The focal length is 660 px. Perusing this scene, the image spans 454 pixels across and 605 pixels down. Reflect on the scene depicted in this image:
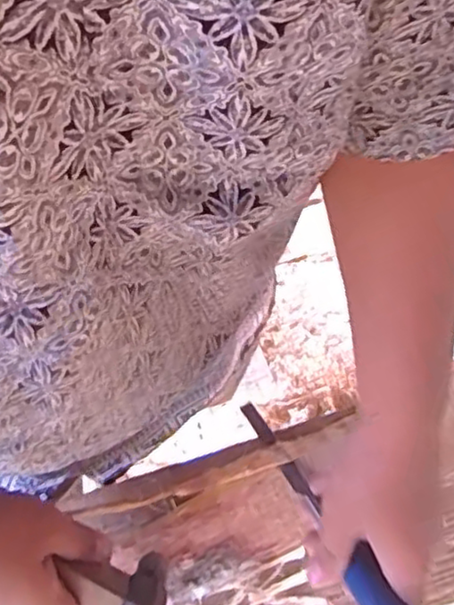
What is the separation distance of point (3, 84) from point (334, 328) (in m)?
1.17

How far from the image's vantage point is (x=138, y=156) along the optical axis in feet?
0.72

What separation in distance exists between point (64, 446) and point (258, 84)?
22.6 centimetres

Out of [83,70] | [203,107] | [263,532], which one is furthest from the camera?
[263,532]

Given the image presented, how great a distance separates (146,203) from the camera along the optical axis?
238 mm

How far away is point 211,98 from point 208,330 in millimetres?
198

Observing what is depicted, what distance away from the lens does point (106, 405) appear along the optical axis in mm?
329

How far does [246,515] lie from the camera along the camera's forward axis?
0.54 meters

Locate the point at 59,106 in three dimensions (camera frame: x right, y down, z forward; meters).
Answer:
(-0.048, -0.055, 0.180)

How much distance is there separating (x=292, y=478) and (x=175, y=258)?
0.29 m

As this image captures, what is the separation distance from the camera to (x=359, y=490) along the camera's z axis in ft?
1.46

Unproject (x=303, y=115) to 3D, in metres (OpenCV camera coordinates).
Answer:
(0.026, -0.064, 0.222)

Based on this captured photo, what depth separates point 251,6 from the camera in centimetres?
16.1

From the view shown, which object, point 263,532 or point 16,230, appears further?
point 263,532

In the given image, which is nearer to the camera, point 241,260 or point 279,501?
point 241,260

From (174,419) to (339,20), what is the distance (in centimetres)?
40.1

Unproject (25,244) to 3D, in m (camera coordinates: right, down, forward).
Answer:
(-0.065, -0.019, 0.209)

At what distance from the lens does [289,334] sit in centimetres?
129.3

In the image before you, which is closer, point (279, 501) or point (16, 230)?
point (16, 230)

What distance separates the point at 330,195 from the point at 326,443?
0.24 m

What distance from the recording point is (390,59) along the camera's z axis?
0.818 feet

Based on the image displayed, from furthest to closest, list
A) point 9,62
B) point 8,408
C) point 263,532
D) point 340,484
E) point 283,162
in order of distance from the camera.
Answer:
point 263,532, point 340,484, point 8,408, point 283,162, point 9,62

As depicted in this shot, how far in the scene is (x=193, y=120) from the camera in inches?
8.15
